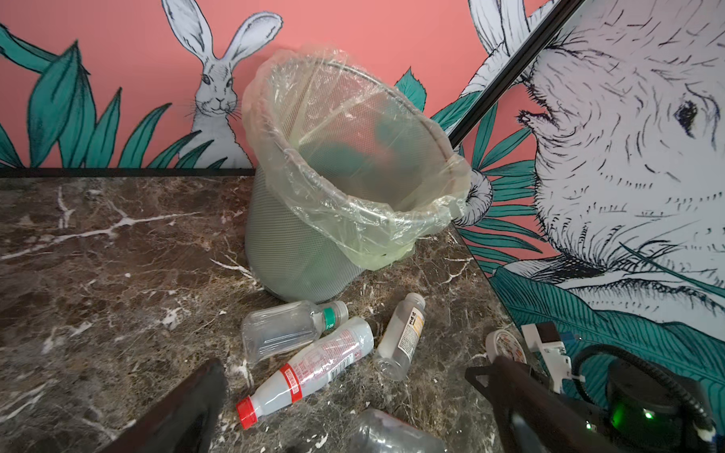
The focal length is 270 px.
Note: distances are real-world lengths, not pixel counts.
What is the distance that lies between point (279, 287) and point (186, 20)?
1.226ft

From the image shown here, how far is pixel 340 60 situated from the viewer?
37.2cm

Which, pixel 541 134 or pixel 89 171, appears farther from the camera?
pixel 541 134

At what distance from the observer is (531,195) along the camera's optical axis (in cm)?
70.6

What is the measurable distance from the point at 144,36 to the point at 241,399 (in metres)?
0.47

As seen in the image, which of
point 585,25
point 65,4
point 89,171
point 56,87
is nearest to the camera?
point 65,4

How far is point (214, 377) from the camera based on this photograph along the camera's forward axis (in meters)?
0.09

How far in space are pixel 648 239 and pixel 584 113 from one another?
27.2cm

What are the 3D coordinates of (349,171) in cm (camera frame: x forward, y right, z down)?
(49.1, -2.5, -9.6)

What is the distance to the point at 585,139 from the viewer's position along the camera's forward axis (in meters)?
0.61

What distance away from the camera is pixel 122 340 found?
0.33 meters

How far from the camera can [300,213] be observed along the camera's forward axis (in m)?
0.25

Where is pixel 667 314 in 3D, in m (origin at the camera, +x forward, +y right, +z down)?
(0.544, 0.588, 0.159)

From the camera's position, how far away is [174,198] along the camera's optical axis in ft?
1.50

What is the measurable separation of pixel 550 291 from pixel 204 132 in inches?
33.64

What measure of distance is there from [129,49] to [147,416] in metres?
0.46

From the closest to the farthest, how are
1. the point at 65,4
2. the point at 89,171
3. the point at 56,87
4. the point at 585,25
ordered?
the point at 65,4 → the point at 56,87 → the point at 89,171 → the point at 585,25

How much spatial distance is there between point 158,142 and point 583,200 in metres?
0.88

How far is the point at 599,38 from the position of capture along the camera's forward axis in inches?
22.45

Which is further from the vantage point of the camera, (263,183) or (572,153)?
(572,153)

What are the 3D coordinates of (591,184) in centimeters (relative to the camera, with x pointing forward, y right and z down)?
(60.9, 50.6, -8.9)

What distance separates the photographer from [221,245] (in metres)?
0.45

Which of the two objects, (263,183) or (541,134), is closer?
(263,183)
